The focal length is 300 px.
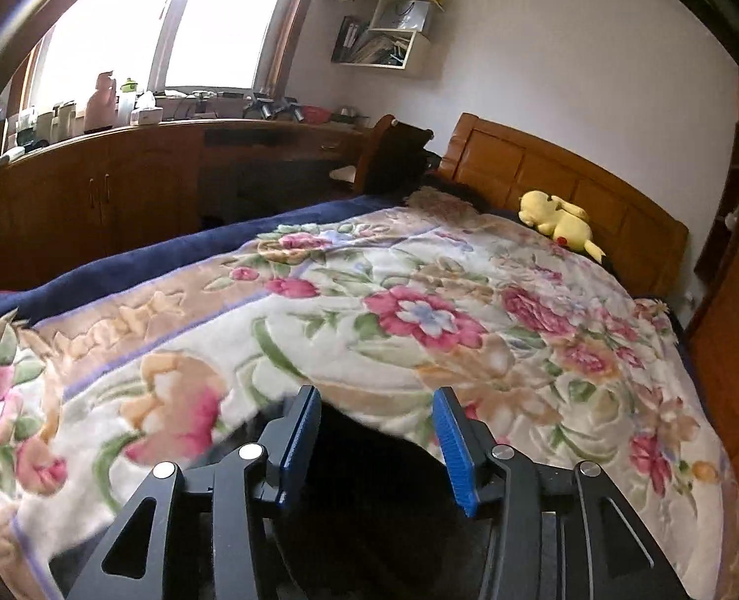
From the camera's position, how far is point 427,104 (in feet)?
5.086

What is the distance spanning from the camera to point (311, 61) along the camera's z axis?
1340mm

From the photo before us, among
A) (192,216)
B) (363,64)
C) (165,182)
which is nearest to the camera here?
(165,182)

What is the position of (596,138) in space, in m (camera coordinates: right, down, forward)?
(1.193, -0.886, 1.119)

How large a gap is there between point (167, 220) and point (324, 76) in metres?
1.310

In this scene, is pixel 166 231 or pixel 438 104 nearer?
pixel 166 231

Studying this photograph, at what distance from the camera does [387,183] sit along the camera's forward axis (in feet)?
3.761

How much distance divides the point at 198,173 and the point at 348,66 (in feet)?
4.168

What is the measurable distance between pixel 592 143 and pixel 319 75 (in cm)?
158.3

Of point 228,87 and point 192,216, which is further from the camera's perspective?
point 228,87

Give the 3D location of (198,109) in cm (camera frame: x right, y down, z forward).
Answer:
(-74.5, -83.9, 98.0)

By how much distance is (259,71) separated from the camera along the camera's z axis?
3.954ft

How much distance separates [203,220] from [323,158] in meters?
0.664

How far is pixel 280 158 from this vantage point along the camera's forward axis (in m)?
1.168

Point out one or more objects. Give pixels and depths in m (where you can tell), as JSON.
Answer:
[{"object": "dark cloth", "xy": [369, 504]}, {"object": "long wooden desk", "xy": [132, 168]}, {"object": "chair", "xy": [394, 149], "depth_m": 1.003}]

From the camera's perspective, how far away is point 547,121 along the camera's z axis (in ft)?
4.064

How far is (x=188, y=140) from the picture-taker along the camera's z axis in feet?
2.531

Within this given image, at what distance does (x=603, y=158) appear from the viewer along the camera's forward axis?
3.732 ft
